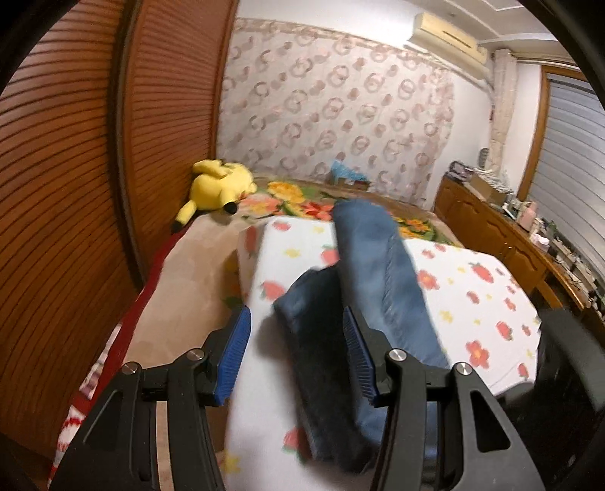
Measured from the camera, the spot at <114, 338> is three hundred sixty-five millimetres away.
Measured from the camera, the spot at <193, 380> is sixty-one millimetres away.
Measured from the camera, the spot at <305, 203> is one thousand ninety-three millimetres away.
